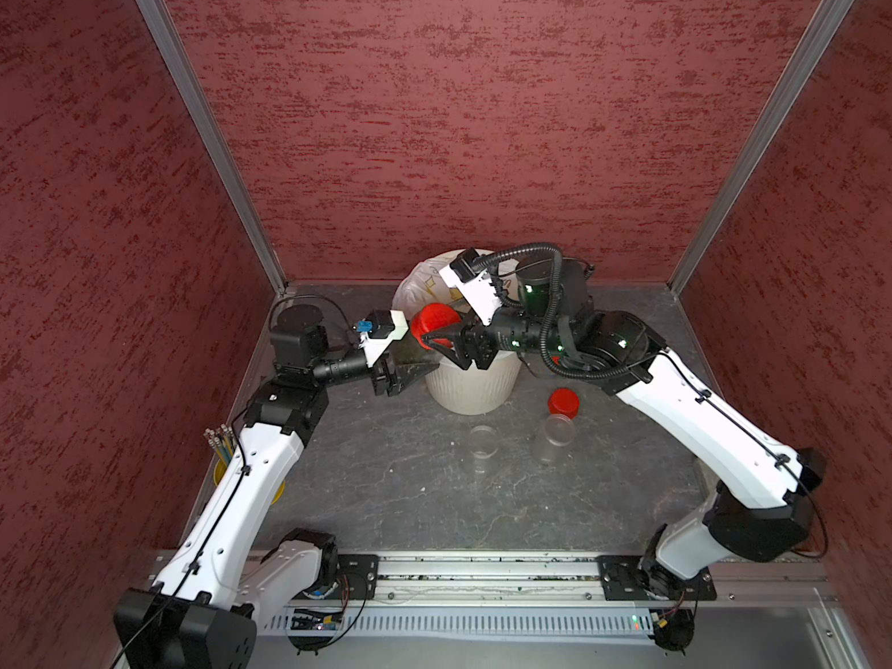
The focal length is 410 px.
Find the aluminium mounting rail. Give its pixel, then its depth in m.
(406, 578), 0.767 m
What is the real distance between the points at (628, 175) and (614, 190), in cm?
4.4
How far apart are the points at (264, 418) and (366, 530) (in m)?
0.427
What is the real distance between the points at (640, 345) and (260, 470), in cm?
43.9
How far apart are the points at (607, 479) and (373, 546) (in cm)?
49.5
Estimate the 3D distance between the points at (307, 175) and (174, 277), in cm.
37.9
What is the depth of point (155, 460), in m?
0.764
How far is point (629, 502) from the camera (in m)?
0.852
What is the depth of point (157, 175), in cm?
76.8
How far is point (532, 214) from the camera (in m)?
1.080
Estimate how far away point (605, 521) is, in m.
0.824
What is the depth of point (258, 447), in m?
0.480
